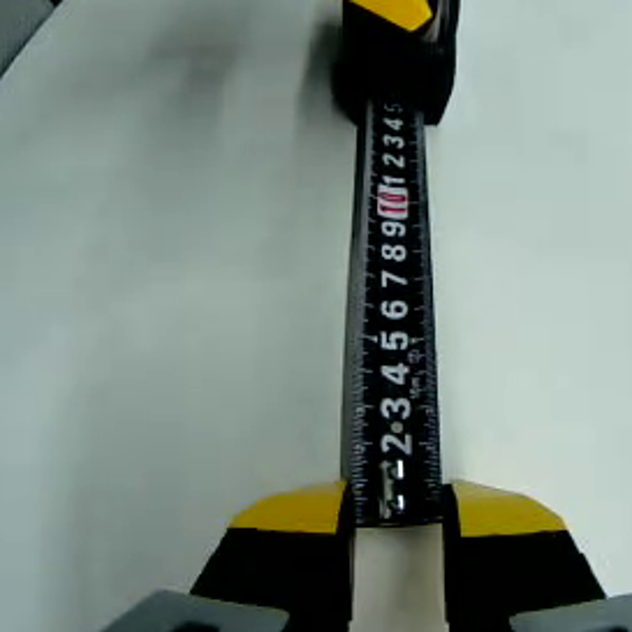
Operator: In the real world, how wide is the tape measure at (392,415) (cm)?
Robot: 2.3 centimeters
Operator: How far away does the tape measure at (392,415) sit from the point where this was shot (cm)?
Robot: 12.0 centimeters
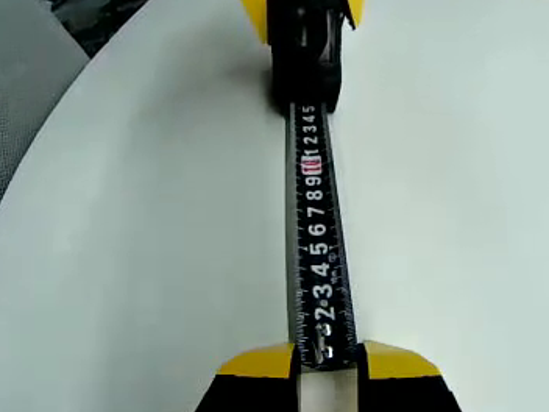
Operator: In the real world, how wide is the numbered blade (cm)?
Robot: 2.1 centimeters
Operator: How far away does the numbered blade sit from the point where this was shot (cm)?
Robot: 13.4 centimeters
